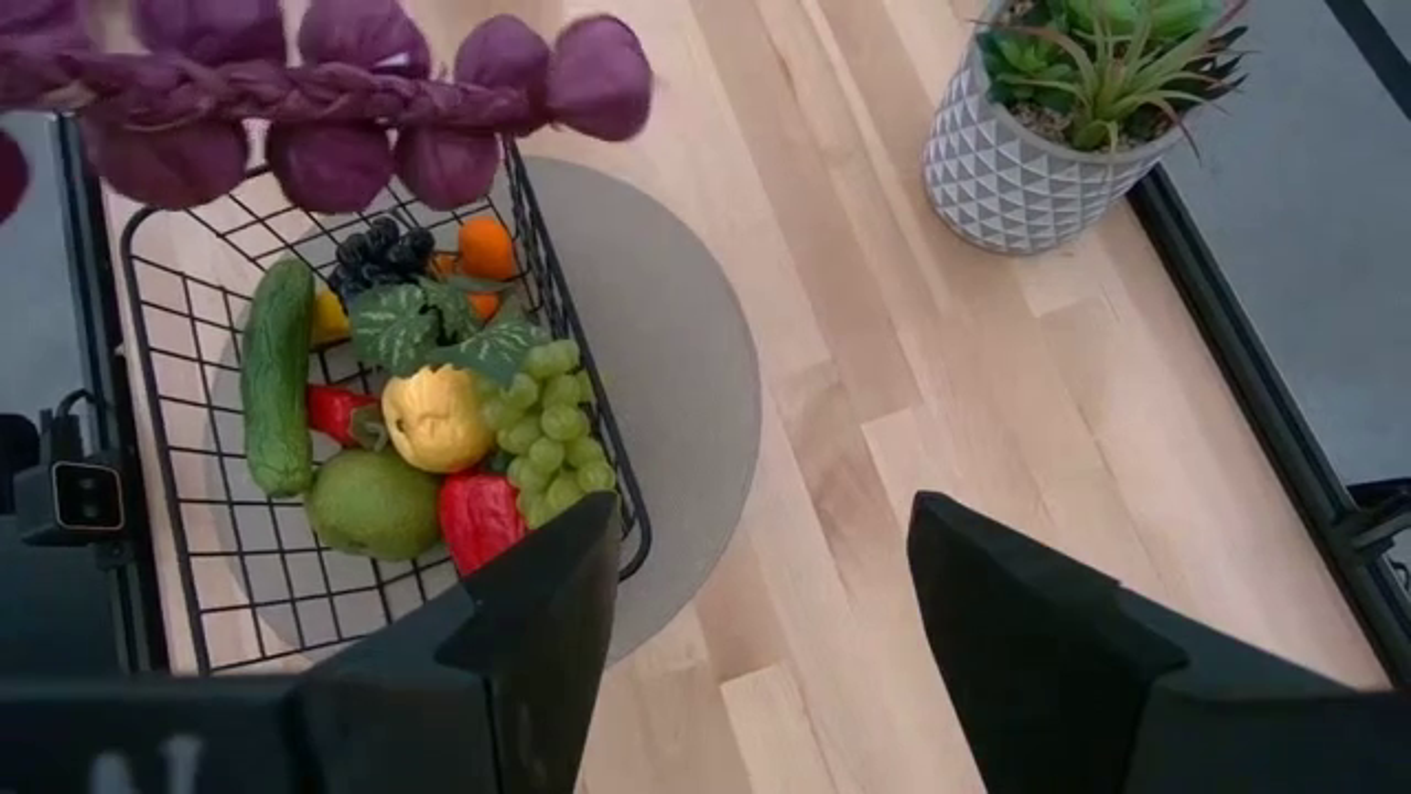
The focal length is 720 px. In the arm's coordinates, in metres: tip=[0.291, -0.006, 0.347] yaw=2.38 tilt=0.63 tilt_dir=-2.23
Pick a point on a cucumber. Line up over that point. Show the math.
Cucumber: at (278, 378)
Going straight down, the gripper lands at: (760, 567)
Offset right in the picture: about -0.272 m
Offset up in the picture: about 0.101 m
Picture right, in the arm's axes = (cos(yaw), sin(yaw)) = (cos(2.38), sin(2.38)) = (-0.724, 0.690)
Picture up, in the arm's axes = (-sin(yaw), cos(yaw)) = (-0.690, -0.724)
Move = offset right * picture right + offset up * picture up = -0.272 * (-0.724, 0.690) + 0.101 * (-0.690, -0.724) = (0.127, -0.261) m
Target = tip + move = (0.291, -0.006) + (0.127, -0.261) = (0.418, -0.267) m
Length of the move = sqrt(0.127^2 + (-0.261)^2) = 0.290 m
Lined up already (within 0.02 m)? 0.290 >= 0.02, so no
